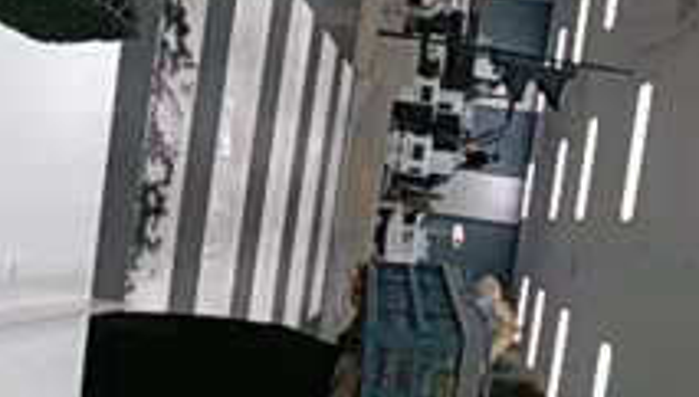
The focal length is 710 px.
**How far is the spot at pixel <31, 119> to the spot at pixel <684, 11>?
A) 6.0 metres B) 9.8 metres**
A

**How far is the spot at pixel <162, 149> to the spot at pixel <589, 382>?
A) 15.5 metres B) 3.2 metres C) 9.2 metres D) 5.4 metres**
D

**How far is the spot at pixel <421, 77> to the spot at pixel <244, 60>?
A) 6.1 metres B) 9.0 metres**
A

